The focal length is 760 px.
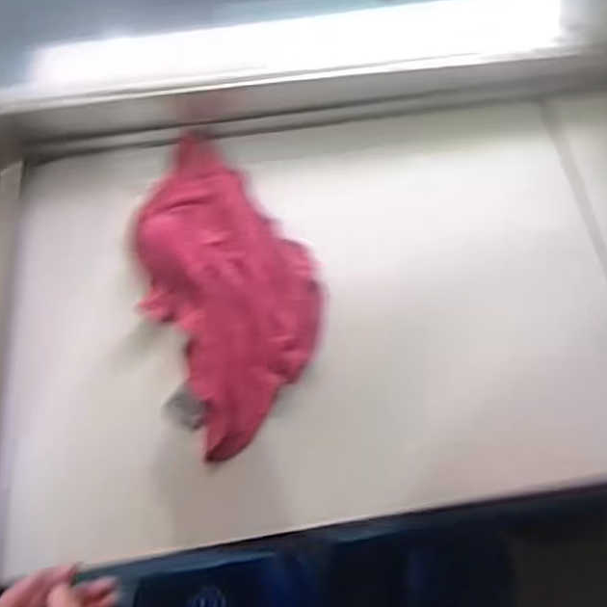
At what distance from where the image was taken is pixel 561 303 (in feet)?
2.391

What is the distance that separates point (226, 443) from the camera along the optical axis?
694mm

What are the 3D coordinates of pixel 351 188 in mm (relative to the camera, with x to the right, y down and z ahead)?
(52, -124, 801)

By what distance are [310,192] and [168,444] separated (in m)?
0.278

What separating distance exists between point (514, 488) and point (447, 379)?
10.8 cm

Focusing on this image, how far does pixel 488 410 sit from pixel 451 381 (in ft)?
0.137

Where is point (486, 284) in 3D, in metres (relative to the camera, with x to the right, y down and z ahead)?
(0.181, -0.021, 0.748)

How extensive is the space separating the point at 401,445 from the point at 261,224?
253 mm

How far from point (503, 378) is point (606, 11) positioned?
1.321ft

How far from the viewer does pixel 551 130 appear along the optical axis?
810mm

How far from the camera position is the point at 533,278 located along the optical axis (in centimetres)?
74.5

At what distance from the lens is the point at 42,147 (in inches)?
32.45

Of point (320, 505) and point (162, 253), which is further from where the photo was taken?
point (162, 253)

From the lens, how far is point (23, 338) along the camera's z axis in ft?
2.502

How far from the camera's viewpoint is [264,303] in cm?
74.3

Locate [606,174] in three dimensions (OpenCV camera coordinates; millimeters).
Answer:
(326, -137, 781)

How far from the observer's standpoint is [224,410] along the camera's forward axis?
0.705 metres

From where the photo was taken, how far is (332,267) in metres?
0.754

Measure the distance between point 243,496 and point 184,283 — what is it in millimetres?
201
